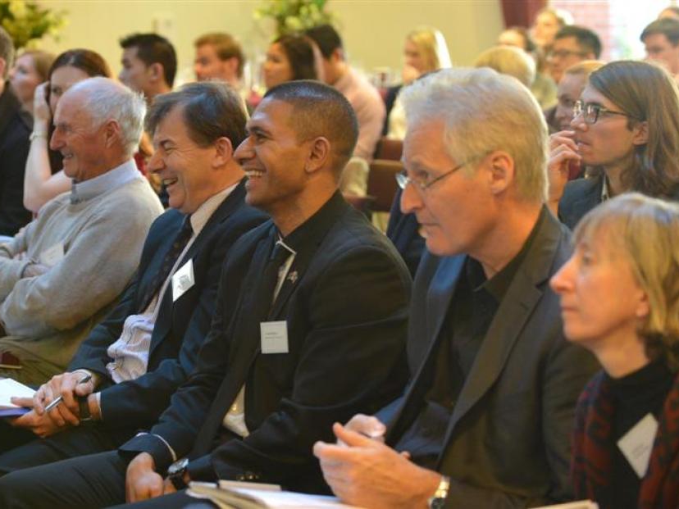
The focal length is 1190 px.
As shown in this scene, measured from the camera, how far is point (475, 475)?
7.30ft

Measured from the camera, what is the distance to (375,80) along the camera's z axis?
36.5ft

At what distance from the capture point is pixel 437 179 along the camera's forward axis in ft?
7.71

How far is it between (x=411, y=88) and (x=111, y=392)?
137 centimetres

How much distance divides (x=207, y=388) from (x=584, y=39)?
4999 mm

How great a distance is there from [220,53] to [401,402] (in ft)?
17.8

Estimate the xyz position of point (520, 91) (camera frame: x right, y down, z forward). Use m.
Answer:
(0.36, -0.32, 2.36)

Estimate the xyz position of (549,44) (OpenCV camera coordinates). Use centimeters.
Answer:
(162, -162, 918)

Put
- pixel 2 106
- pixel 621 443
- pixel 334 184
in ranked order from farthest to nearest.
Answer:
pixel 2 106 > pixel 334 184 > pixel 621 443

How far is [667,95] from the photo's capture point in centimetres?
337

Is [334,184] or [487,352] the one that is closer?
[487,352]

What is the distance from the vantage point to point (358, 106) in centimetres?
761

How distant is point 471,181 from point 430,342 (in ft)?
1.17

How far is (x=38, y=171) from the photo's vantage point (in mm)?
4944

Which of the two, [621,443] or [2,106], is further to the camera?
[2,106]

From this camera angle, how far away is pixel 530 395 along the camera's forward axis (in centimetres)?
216

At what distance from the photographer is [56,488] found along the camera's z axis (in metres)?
2.98

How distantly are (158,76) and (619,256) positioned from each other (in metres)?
4.90

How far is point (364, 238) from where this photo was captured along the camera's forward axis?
2.84m

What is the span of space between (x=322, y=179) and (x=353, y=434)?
36.0 inches

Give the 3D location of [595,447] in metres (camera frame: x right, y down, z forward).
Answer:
(0.42, 0.32, 1.96)

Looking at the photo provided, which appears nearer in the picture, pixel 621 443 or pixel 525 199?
pixel 621 443

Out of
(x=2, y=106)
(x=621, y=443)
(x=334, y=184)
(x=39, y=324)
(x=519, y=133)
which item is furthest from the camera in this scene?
(x=2, y=106)
